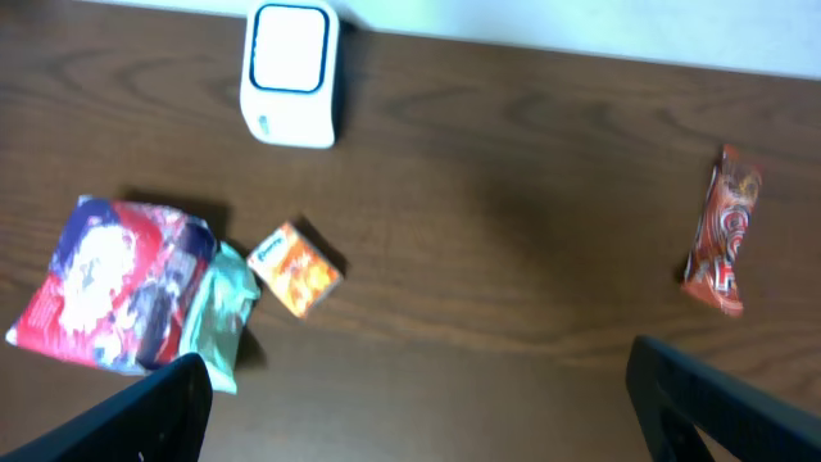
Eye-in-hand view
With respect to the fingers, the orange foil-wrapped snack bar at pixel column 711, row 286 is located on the right.
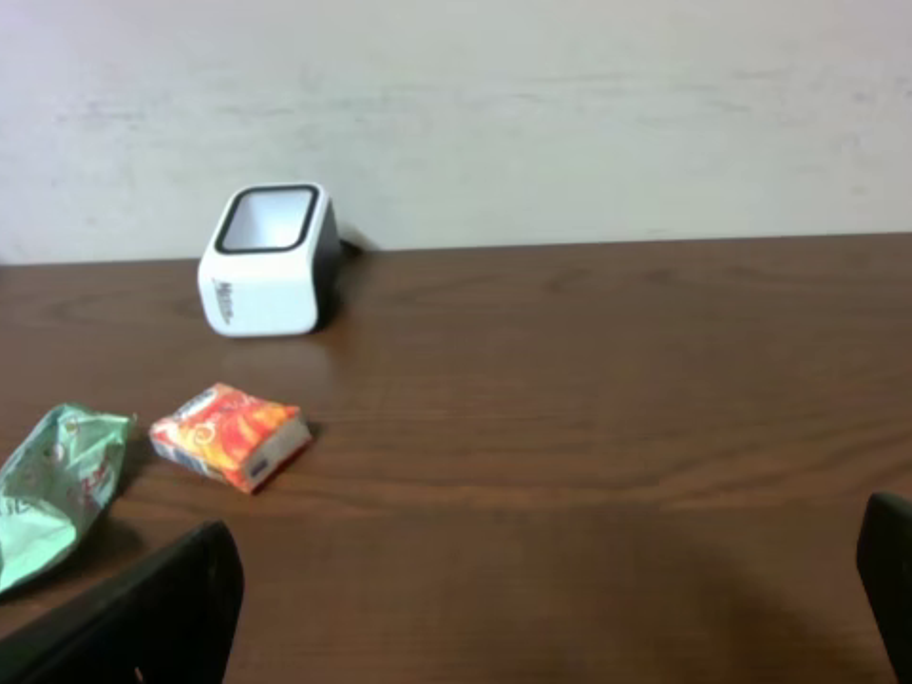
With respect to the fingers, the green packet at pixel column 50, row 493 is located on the left.
